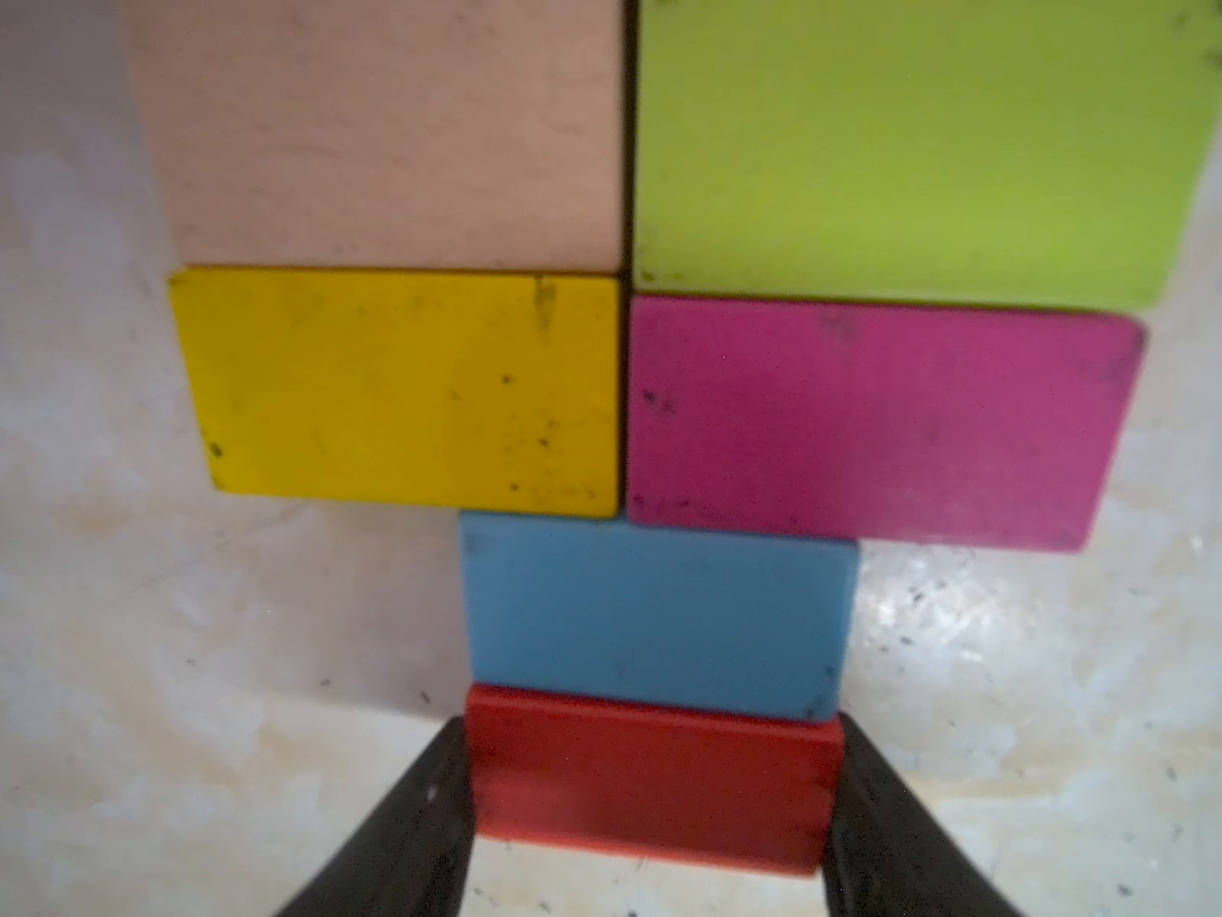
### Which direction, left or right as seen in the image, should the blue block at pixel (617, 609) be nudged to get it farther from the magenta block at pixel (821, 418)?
left

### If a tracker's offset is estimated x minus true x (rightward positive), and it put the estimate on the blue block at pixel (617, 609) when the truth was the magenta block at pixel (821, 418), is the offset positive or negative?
negative

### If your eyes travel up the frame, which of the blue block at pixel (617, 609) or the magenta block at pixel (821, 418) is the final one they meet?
the magenta block

